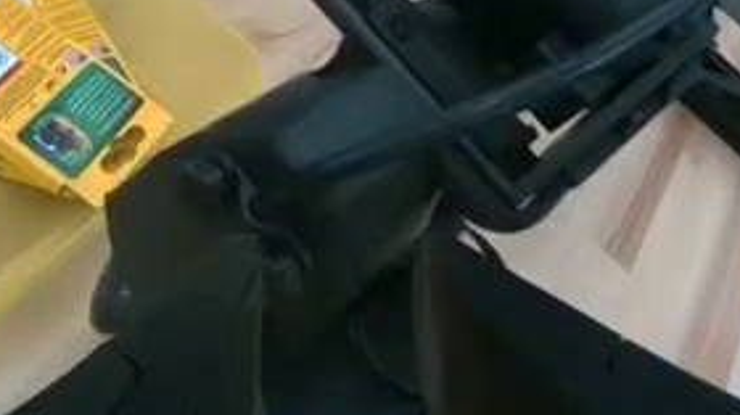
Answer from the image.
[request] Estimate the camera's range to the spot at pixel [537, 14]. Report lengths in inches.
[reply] 8.9
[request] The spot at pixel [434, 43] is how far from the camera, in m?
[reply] 0.236
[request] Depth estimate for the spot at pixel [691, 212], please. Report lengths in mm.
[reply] 674
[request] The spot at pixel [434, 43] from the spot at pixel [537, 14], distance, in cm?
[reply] 2.8
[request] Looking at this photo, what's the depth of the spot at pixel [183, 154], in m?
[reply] 0.205
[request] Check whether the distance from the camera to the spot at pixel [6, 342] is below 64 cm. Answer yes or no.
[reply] yes
